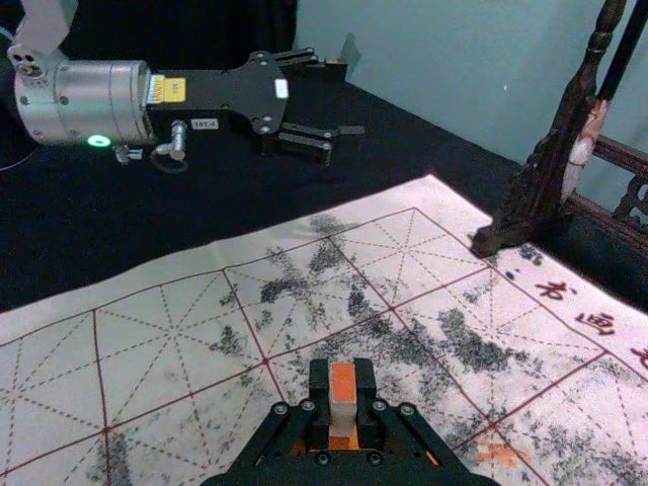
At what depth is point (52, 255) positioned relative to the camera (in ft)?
1.137

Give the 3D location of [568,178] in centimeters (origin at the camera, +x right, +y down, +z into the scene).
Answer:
(17.3, -4.5, 27.8)

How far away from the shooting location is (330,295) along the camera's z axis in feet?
0.999

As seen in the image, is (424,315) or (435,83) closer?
(424,315)

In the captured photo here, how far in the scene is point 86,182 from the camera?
44.5cm

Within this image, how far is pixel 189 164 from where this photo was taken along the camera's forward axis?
0.475 metres

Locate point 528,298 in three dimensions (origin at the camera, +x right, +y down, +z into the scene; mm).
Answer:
(153, 41, 294)

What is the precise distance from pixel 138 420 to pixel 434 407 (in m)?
0.173

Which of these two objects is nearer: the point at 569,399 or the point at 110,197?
the point at 569,399

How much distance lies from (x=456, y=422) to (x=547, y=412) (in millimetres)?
53

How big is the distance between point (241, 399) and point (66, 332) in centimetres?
14.2

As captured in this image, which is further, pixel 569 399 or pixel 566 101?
pixel 566 101

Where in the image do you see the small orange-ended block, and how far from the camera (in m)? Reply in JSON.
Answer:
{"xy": [344, 412], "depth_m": 0.148}

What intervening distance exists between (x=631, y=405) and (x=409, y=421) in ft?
0.566

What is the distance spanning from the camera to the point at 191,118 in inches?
10.66

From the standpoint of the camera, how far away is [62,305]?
0.301m

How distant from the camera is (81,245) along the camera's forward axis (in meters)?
0.357

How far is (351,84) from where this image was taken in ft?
2.277
